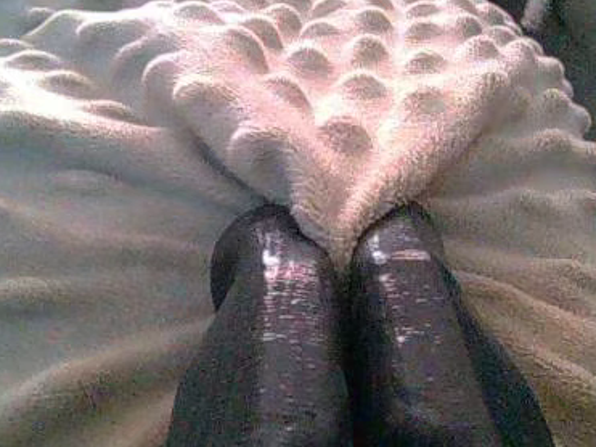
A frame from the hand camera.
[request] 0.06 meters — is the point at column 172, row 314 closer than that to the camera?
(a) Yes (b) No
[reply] (b) No
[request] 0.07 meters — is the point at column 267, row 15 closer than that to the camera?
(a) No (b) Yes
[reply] (a) No
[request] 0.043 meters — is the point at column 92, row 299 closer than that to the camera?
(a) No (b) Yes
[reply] (a) No
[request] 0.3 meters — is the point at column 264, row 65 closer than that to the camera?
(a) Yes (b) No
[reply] (a) Yes
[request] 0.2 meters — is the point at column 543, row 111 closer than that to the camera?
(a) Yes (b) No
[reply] (a) Yes
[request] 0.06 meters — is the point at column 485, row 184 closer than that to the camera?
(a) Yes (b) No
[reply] (b) No
